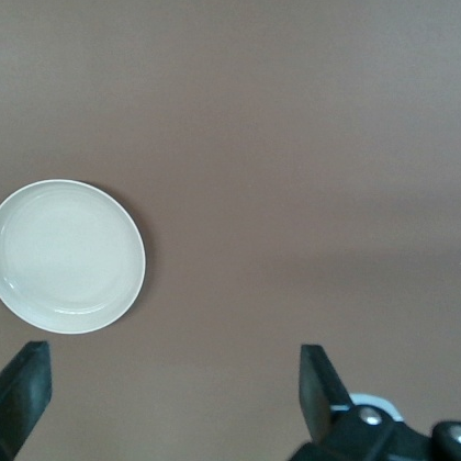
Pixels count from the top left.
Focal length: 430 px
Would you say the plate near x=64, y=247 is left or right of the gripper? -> left
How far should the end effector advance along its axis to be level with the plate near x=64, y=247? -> 0.370m
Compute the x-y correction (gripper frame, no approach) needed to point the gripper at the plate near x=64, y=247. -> left 0.166m, down 0.044m
